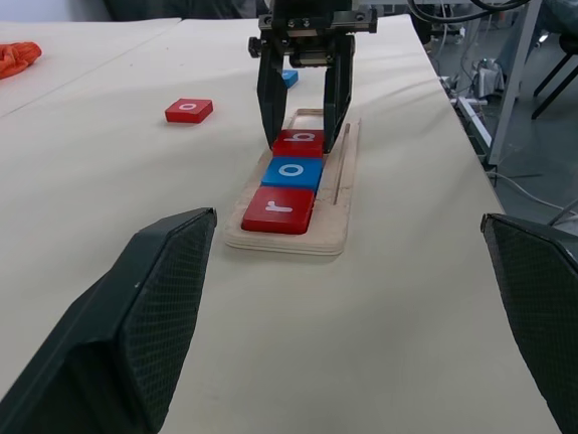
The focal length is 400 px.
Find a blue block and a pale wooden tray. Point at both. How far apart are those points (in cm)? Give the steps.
Blue block: pixel (294, 172), depth ~ 22.1 cm
Pale wooden tray: pixel (325, 238), depth ~ 17.9 cm
Offset across the image ~ 3.6 cm
Depth offset = 22.1 - 17.9 = 4.2 cm
Distance = sqrt(offset across the image**2 + depth offset**2) = sqrt(3.6**2 + 4.2**2) = 5.5 cm
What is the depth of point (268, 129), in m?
0.255
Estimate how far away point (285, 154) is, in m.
0.241
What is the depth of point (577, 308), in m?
0.065
